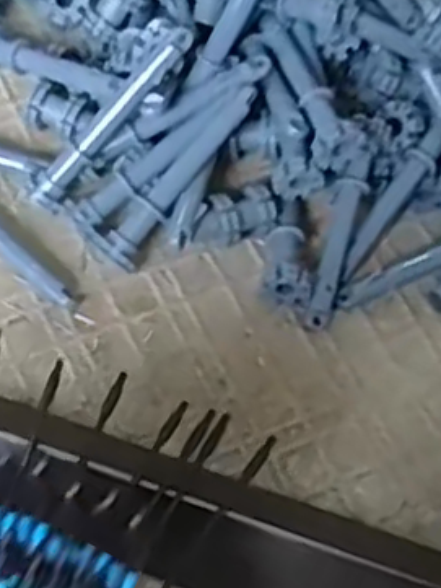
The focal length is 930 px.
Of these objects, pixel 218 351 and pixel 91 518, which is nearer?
pixel 91 518

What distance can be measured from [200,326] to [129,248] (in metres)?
0.045

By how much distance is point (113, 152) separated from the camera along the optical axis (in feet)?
1.384

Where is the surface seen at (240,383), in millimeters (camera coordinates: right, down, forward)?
(8, 38, 393)

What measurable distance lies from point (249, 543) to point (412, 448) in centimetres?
9.1

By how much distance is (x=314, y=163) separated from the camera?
0.411 m

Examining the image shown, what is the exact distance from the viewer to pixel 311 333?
0.411 meters

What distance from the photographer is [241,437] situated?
0.382 meters

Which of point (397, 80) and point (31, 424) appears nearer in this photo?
point (31, 424)

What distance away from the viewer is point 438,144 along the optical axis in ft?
1.413

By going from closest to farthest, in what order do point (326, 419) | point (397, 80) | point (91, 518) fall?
point (91, 518) → point (326, 419) → point (397, 80)

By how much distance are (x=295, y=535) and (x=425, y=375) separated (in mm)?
107

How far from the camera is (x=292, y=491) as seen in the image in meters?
0.373

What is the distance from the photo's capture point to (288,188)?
0.418 metres

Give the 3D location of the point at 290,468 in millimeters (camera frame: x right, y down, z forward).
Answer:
(29, 71, 377)

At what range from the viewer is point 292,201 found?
0.427 metres

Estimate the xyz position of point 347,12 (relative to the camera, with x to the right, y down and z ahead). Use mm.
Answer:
(54, -120, 423)

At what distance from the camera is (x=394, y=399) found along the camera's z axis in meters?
0.400

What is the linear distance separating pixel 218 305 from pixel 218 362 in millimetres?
28

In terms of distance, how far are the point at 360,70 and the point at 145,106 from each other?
0.114m

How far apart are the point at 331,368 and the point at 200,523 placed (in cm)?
10.3

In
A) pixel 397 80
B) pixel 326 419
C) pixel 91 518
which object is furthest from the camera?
pixel 397 80

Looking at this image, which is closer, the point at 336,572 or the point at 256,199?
the point at 336,572
